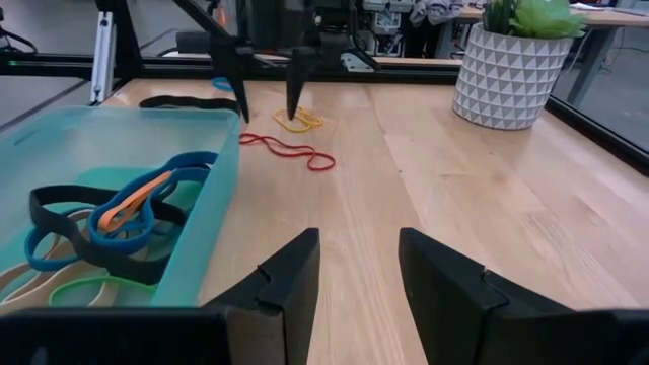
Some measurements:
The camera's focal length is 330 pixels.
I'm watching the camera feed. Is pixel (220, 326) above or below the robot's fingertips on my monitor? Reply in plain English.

In the shot, pixel (220, 326) is below the robot's fingertips.

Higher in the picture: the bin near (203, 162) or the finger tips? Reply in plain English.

In the picture, the bin near (203, 162) appears higher than the finger tips.

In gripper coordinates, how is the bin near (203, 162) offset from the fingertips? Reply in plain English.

The hand-frame displacement from the fingertips to the bin near (203, 162) is 13.2 centimeters left, 3.8 centimeters down and 21.4 centimeters forward.

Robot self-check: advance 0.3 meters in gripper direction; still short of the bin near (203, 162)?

no

